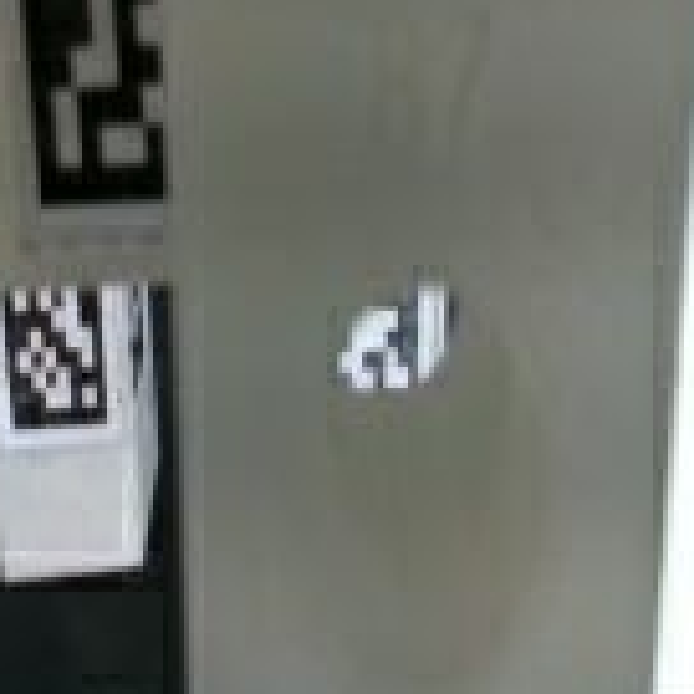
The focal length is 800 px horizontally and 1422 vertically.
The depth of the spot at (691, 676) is 193 mm.
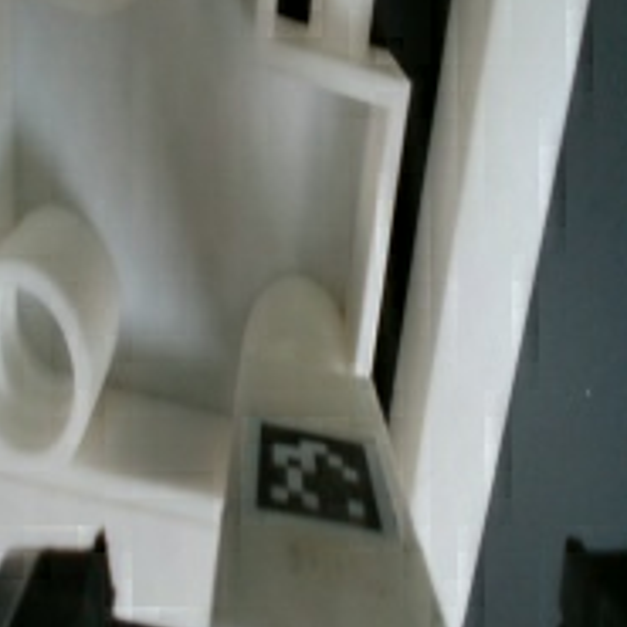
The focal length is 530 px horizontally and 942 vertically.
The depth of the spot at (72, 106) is 144 mm.
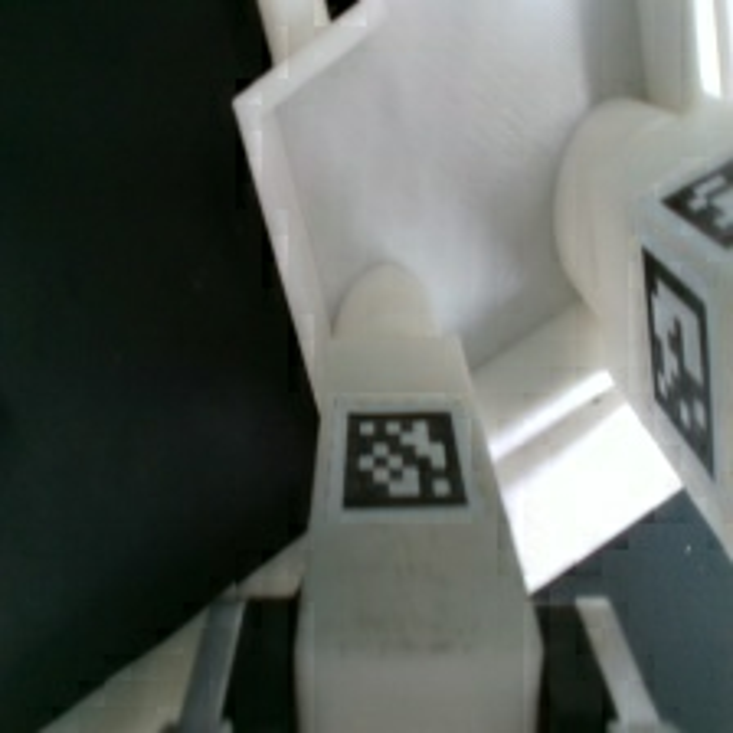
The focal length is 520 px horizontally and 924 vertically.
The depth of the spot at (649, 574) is 177 mm.
